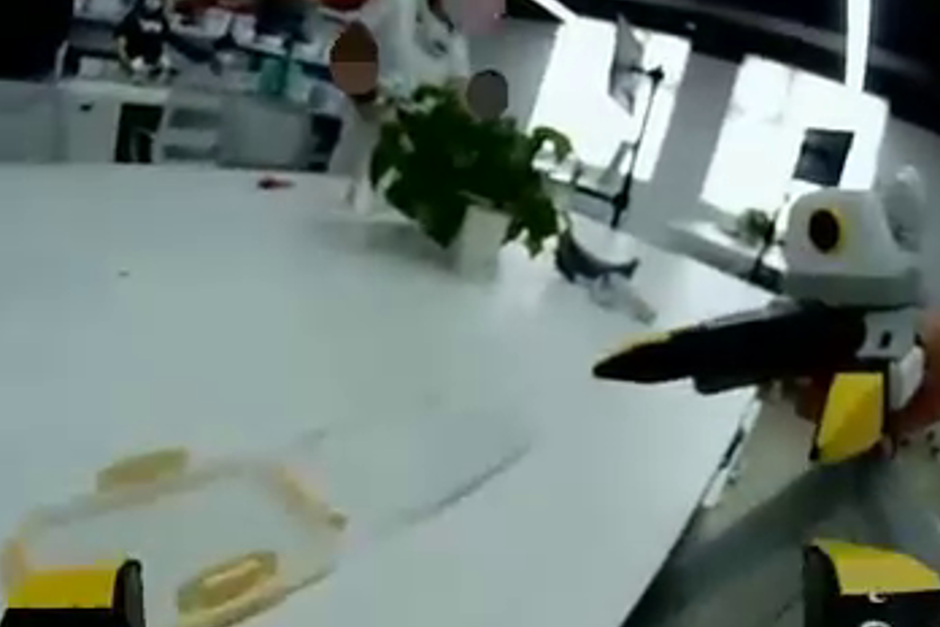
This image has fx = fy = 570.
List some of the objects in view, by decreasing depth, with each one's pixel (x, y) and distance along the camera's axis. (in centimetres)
1. green potted plant: [757, 228]; 427.0 cm
2. black computer monitor: [822, 155]; 282.4 cm
3. green potted plant: [474, 185]; 92.5 cm

